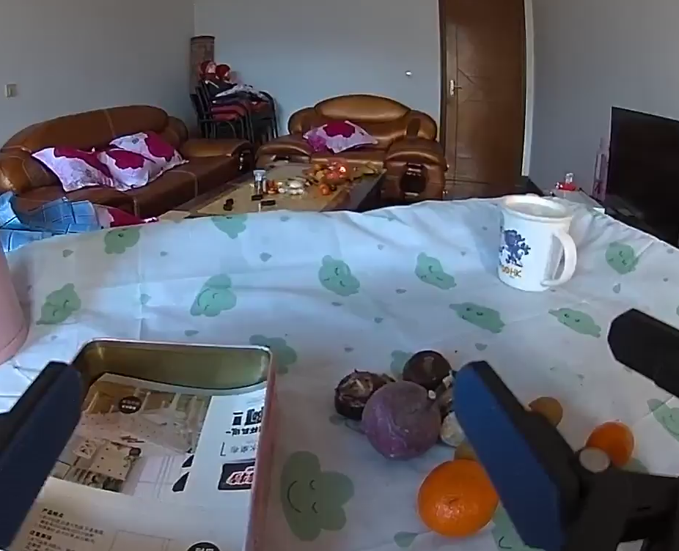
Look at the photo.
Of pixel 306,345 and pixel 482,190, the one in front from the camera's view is pixel 306,345.
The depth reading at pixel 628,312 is 13 centimetres.
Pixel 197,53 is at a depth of 424 centimetres.
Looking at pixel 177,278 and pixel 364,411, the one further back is pixel 177,278.
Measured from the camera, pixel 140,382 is 32 centimetres away.
